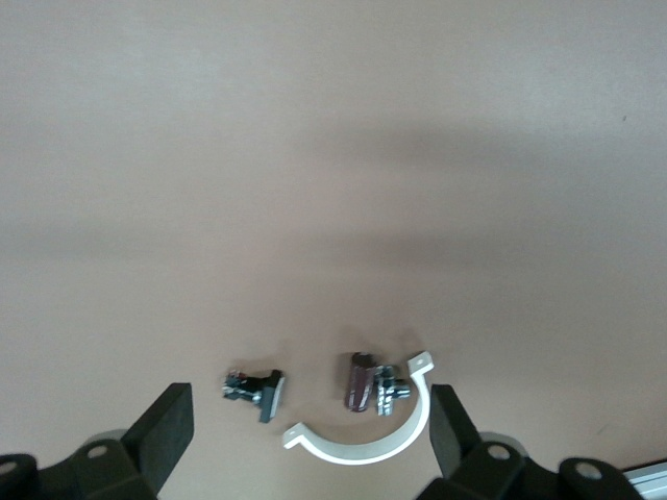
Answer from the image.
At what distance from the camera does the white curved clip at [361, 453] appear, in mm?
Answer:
Maybe 489 mm.
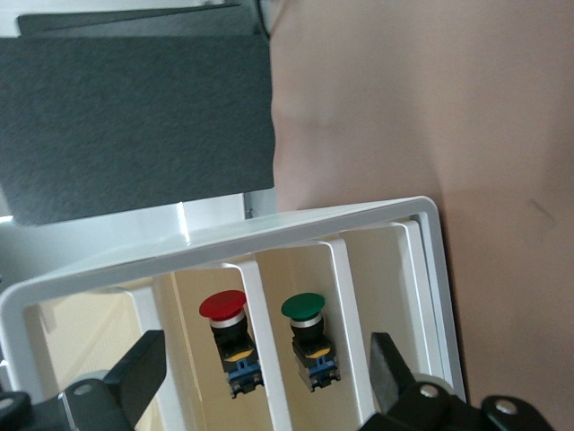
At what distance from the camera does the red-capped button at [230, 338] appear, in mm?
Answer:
Maybe 272 mm.
